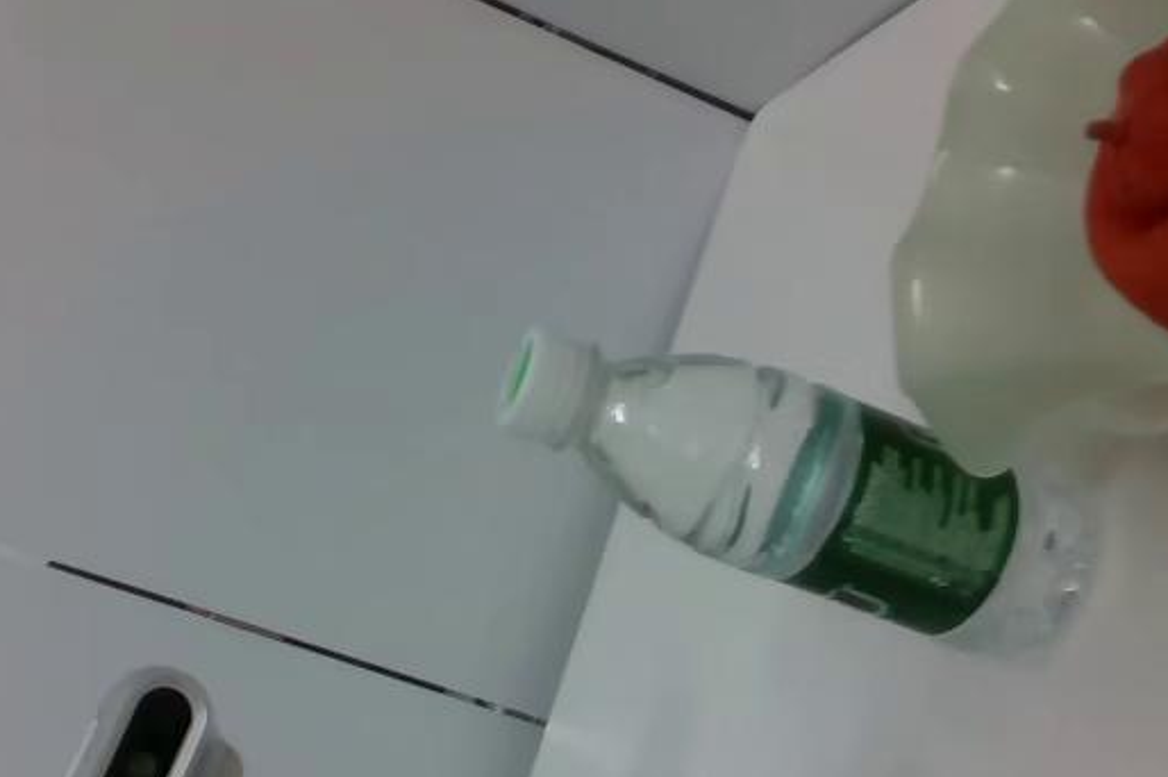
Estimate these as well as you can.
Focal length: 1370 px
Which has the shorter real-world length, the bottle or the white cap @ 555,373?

the white cap

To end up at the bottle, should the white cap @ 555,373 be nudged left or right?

right

